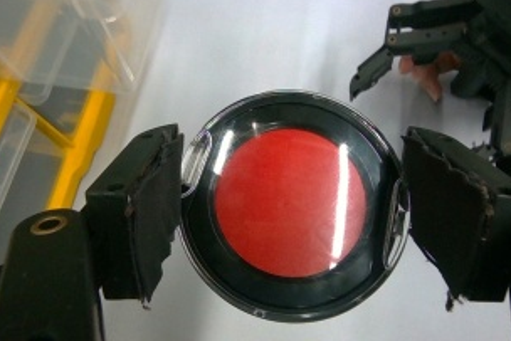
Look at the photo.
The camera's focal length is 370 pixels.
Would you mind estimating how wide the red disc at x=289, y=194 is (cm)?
3.5 cm
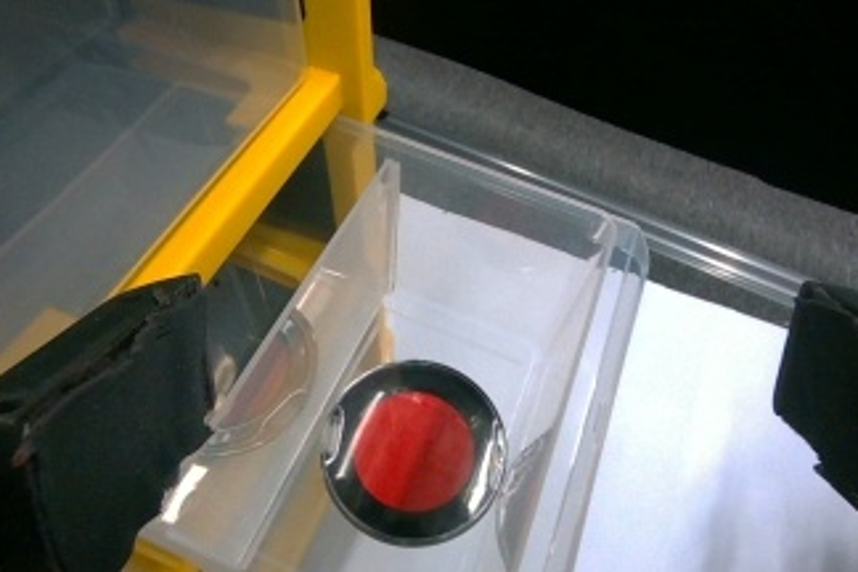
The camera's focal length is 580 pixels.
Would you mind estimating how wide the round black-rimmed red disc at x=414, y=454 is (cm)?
5.9 cm
